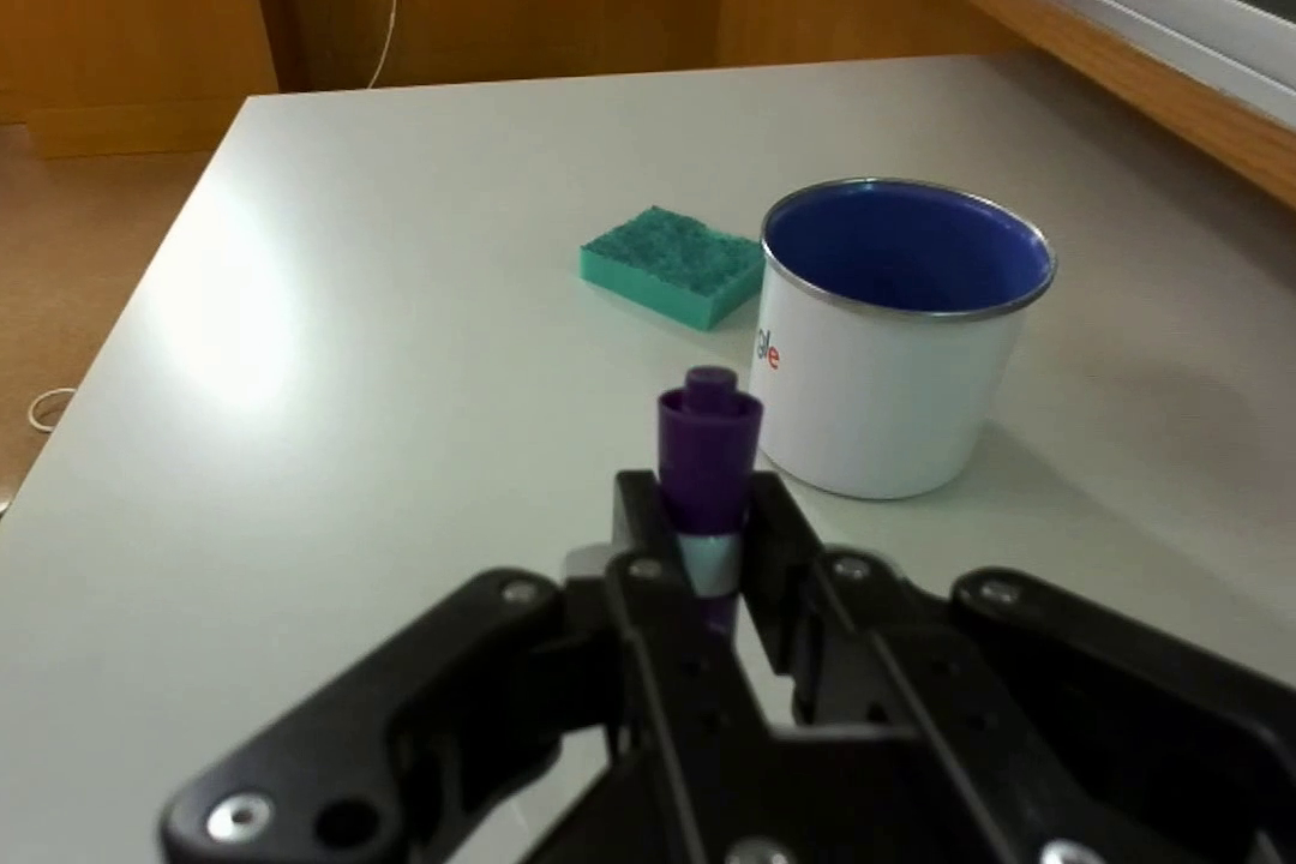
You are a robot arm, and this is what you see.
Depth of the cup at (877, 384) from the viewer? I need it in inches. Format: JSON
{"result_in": 12.2}
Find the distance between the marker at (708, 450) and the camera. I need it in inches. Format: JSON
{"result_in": 6.1}
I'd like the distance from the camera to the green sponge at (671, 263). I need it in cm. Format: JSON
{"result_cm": 45.7}
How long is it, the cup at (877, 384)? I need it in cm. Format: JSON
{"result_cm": 13.0}
